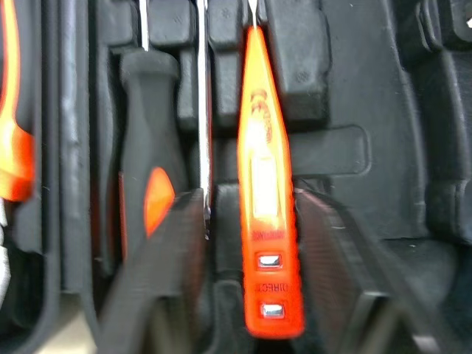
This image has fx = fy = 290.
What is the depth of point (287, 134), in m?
0.119
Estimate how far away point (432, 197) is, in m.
0.108
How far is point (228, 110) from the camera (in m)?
0.109
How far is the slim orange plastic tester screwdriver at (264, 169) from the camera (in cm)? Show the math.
True span ~ 1.8 cm
Edge pixels: (237, 172), (290, 168)
Apparent span = sqrt((290 - 237)**2 + (172 - 168)**2) = 53 px
Depth = focal length * true span / apparent span = 290 * 1.8 / 53 = 9.8 cm
